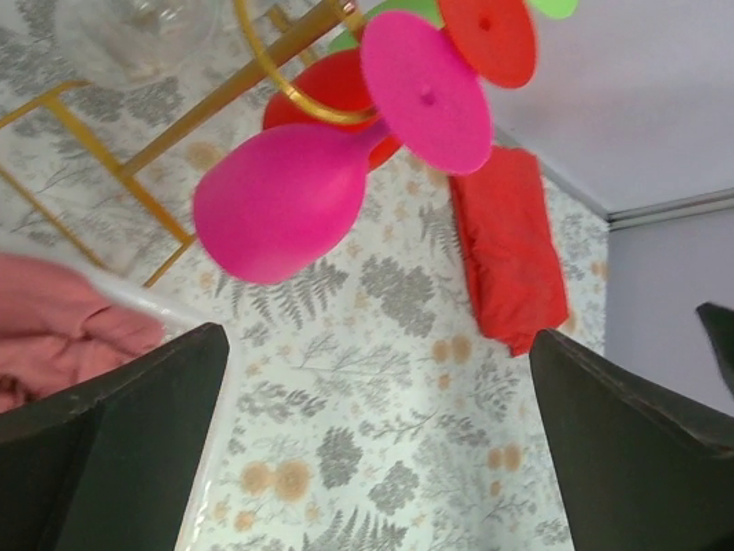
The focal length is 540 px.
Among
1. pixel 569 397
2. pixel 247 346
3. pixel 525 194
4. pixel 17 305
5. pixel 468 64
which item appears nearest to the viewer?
pixel 569 397

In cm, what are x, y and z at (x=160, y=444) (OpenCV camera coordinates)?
(-4.0, 3.3, 10.6)

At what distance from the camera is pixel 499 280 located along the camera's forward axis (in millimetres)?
720

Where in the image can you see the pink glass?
(278, 197)

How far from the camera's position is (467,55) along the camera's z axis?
24.0 centimetres

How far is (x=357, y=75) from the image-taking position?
0.310 m

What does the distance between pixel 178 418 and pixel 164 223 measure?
1.173 ft

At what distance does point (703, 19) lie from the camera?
1.924ft

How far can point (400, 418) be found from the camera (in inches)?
24.87

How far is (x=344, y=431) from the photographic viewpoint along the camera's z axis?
58.1 centimetres

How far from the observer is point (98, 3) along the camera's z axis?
0.790 ft

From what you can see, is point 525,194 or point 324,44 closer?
point 324,44

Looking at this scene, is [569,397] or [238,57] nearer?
[569,397]

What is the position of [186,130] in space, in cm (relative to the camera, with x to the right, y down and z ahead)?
(-10.9, -8.8, 32.5)

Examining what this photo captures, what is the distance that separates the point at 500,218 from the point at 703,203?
460mm

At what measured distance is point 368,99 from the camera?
1.001ft

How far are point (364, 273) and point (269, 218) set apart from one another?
35.0cm

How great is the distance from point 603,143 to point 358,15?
75.7 cm
